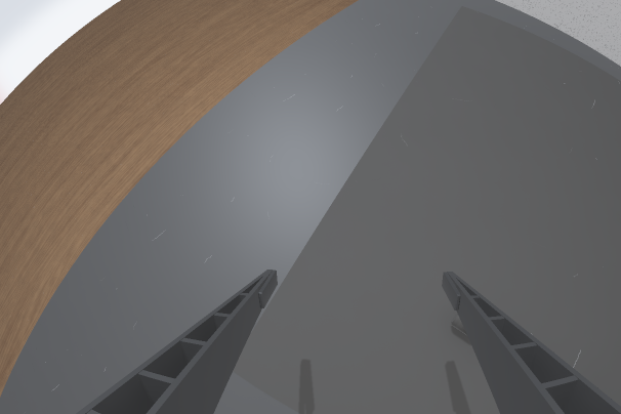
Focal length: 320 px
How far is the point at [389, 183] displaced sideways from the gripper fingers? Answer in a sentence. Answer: The sideways correction needed to align the end effector with the point at [389, 183] is 0.02 metres to the right.
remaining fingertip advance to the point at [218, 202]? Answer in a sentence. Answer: Only counting the approach direction, the point at [218, 202] is forward of the fingertip plane by 0.08 metres.
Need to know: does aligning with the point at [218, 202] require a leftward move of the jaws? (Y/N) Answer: Y
